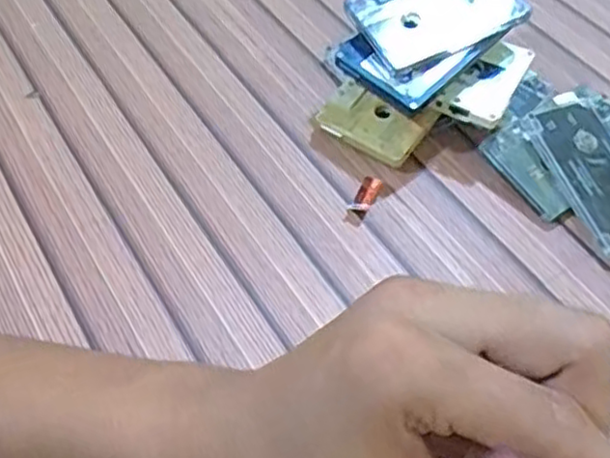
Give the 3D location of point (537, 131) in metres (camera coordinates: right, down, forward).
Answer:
(0.144, -0.061, 0.431)

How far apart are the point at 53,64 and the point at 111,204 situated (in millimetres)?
145

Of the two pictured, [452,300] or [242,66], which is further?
[242,66]

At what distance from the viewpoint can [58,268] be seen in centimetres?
36.6

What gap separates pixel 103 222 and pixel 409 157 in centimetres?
19.4

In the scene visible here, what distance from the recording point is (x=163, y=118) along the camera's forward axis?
17.70 inches

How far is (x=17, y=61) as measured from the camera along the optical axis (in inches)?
18.37

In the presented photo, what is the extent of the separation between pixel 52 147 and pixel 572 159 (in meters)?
0.326

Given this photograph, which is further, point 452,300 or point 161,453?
point 161,453

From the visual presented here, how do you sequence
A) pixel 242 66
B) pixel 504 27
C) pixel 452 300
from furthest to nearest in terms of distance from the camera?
pixel 242 66, pixel 504 27, pixel 452 300

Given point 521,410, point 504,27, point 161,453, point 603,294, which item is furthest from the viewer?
point 504,27

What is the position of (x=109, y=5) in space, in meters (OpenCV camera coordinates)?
(-0.155, -0.178, 0.521)

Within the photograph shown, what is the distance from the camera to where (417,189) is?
1.400 ft

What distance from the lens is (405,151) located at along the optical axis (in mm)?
428

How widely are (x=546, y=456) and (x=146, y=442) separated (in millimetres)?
121

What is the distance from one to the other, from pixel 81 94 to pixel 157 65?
0.194ft

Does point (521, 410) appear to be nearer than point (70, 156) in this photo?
Yes

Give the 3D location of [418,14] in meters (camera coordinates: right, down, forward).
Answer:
(0.072, -0.137, 0.431)

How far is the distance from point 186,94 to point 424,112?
0.160 metres

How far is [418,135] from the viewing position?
0.432 meters

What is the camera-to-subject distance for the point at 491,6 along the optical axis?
43.3cm

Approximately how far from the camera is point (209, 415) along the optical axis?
223 millimetres

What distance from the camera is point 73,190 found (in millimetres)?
401
